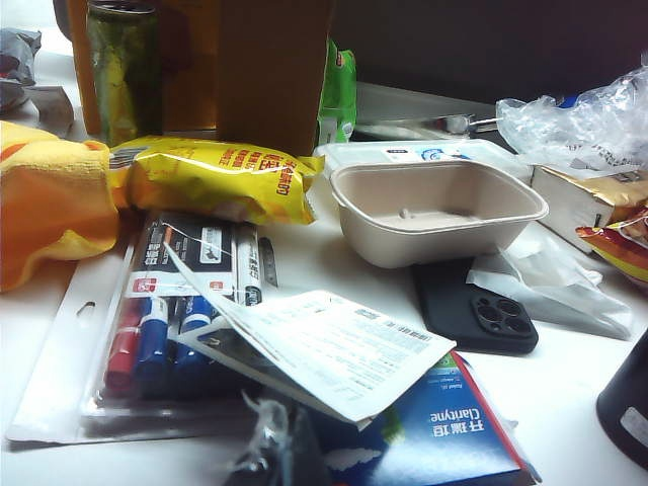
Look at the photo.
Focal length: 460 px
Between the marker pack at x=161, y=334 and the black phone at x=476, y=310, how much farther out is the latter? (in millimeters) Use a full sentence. Subtracting the depth of the marker pack at x=161, y=334 from that of the black phone at x=476, y=310 gives 92 millimeters.
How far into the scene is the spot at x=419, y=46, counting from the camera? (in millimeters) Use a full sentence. By my estimate, the spot at x=419, y=46 is 651 millimeters from the camera.
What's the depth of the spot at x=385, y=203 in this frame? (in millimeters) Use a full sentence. From the lens, the spot at x=385, y=203 is about 439 millimeters away.
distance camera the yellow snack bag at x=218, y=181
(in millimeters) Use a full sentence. By my estimate, the yellow snack bag at x=218, y=181 is 333 millimeters from the camera.
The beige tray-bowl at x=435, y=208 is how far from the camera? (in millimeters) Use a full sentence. The distance from the camera to the beige tray-bowl at x=435, y=208 comes out to 464 millimeters.
